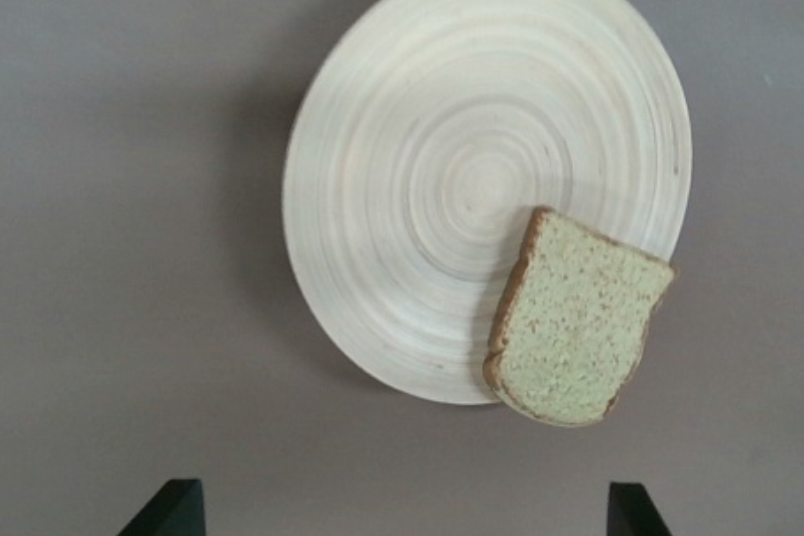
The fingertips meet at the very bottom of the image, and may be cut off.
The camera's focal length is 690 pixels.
> sideways offset the bread near (582,296) vs gripper
Round it.
4 inches right.
> sideways and vertical correction to aim the gripper at the plate near (504,87)? Round it.
2 inches right and 6 inches up.
> How much further along its pointing direction must the tool tip go to reach the level of the plate near (504,87)? Round it.
12 inches.
